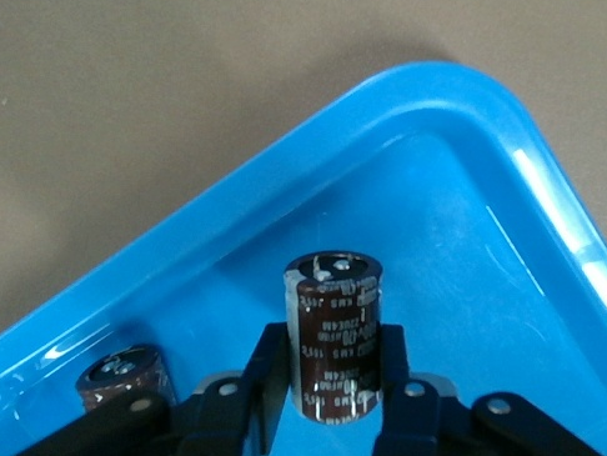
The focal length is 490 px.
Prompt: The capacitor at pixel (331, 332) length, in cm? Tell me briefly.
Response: The maximum extent of the capacitor at pixel (331, 332) is roughly 5 cm.

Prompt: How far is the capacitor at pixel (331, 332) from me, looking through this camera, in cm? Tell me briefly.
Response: The distance between the lens and the capacitor at pixel (331, 332) is 14 cm.

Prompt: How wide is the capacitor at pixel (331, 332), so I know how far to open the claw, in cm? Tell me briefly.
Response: Measured across, the capacitor at pixel (331, 332) comes to 3 cm.

